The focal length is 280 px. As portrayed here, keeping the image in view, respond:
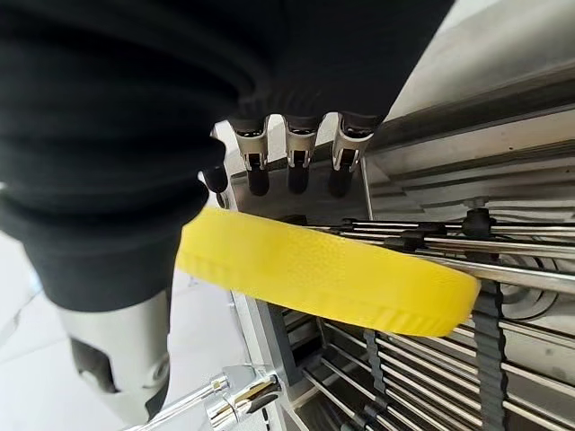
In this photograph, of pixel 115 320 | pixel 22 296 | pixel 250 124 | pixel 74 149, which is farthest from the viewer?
pixel 22 296

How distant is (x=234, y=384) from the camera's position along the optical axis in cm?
40.6

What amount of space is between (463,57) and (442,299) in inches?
4.97

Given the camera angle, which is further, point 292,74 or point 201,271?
point 201,271

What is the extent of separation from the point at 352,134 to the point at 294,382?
1.156 feet

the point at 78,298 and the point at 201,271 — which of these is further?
the point at 201,271

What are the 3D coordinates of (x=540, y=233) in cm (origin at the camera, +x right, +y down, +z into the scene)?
(13.0, 0.1, 13.6)

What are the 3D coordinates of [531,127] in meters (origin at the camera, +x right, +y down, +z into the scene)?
(0.139, -0.056, 0.150)

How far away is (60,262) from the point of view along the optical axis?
0.054 meters

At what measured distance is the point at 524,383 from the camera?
18.8cm

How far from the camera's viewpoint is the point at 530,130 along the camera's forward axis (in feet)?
0.497

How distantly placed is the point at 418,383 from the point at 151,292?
0.284 metres

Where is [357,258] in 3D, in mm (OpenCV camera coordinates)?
(36, 12, 122)

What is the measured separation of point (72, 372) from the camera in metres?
0.392

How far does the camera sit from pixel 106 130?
0.143ft

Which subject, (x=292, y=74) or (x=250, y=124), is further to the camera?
(x=250, y=124)

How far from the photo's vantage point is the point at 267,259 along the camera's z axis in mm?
130

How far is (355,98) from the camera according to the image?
85mm

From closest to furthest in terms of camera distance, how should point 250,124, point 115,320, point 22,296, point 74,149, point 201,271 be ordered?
point 74,149
point 115,320
point 250,124
point 201,271
point 22,296

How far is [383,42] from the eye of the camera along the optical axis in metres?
0.062

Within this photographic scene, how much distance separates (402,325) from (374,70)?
0.343 feet

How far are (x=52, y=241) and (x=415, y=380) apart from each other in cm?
31.1

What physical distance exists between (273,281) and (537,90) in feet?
0.527
